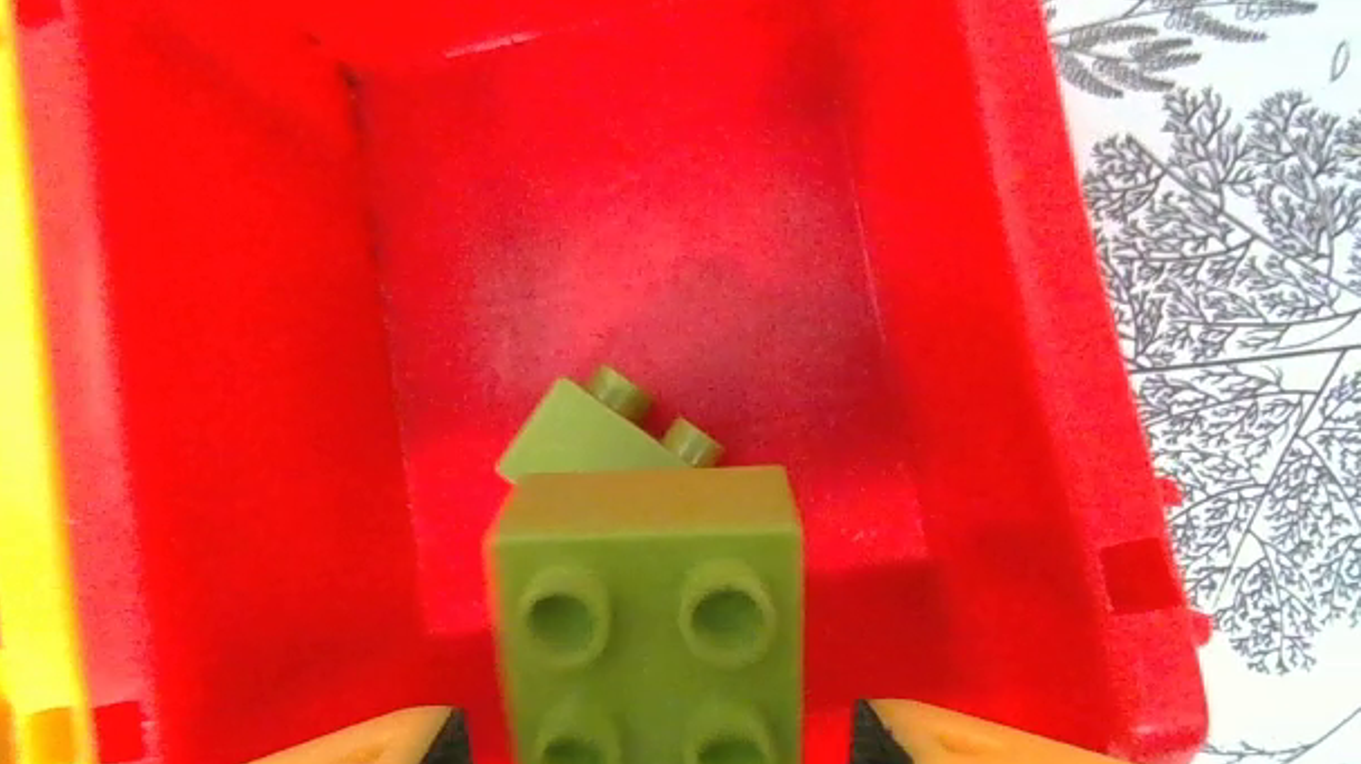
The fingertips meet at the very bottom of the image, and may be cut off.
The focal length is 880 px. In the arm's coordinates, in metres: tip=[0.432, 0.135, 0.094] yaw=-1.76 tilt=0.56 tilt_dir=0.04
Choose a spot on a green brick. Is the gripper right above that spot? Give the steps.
Green brick: at (651, 581)
Spot straight below the gripper: (661, 745)
Offset right in the picture ≈ 0.002 m
Offset up in the picture ≈ 0.019 m
Picture right, in the arm's axes = (cos(yaw), sin(yaw)) = (cos(-1.76), sin(-1.76)) = (-0.188, -0.982)
Picture up, in the arm's axes = (-sin(yaw), cos(yaw)) = (0.982, -0.188)
Move = offset right × picture right + offset up × picture up = 0.002 × (-0.188, -0.982) + 0.019 × (0.982, -0.188) = (0.018, -0.006) m
New position = tip + move = (0.432, 0.135) + (0.018, -0.006) = (0.450, 0.129) m
Length of the move = √(0.018² + (-0.006)²) = 0.019 m
Lined up (within 0.02 m)? 0.019 < 0.02, so yes
